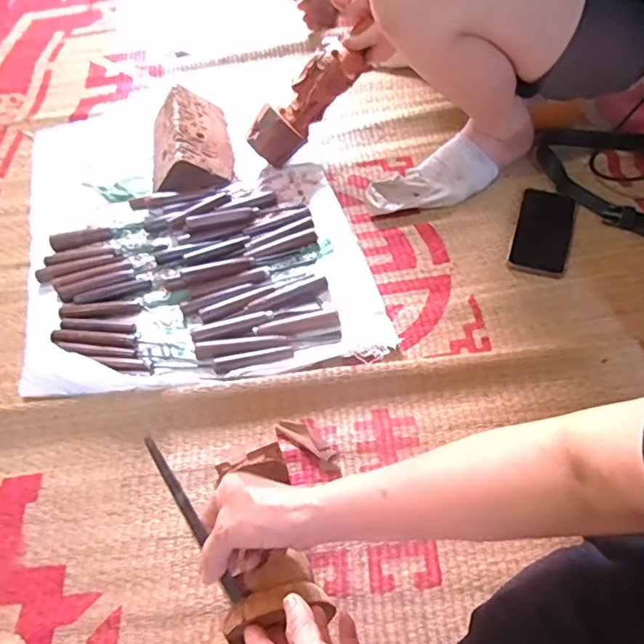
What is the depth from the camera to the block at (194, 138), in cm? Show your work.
Edges: (180, 85), (180, 193)
Physical span across the view ≈ 18.1 cm
Span in pixels = 193 - 85 = 108 px
Focal length ≈ 530 px
Depth = focal length * physical span / span in pixels = 530 * 18.1 / 108 = 88.8 cm
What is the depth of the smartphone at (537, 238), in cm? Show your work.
Edges: (553, 193), (534, 274)
Physical span across the view ≈ 11.9 cm
Span in pixels = sqrt((553 - 534)^2 + (274 - 193)^2) = 83 px
Depth = focal length * physical span / span in pixels = 530 * 11.9 / 83 = 76.0 cm
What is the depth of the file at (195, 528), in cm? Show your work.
Edges: (144, 441), (240, 600)
Physical span across the view ≈ 16.1 cm
Span in pixels = sqrt((240 - 144)^2 + (600 - 441)^2) = 186 px
Depth = focal length * physical span / span in pixels = 530 * 16.1 / 186 = 45.9 cm
